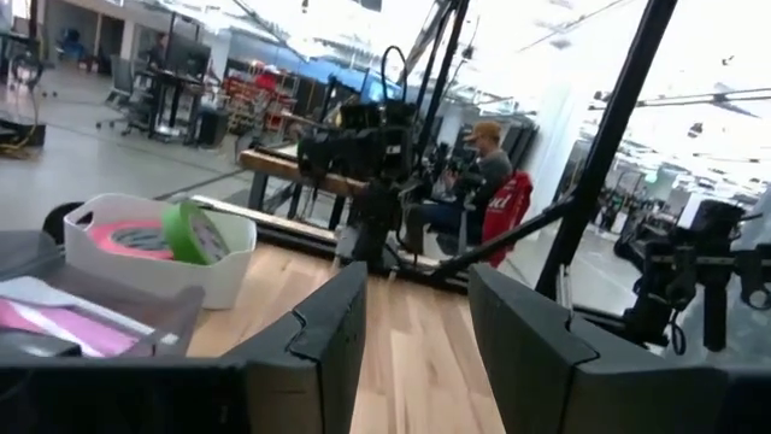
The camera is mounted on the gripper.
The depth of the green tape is 0.461 m.
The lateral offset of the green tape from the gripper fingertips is 0.241 m to the left.
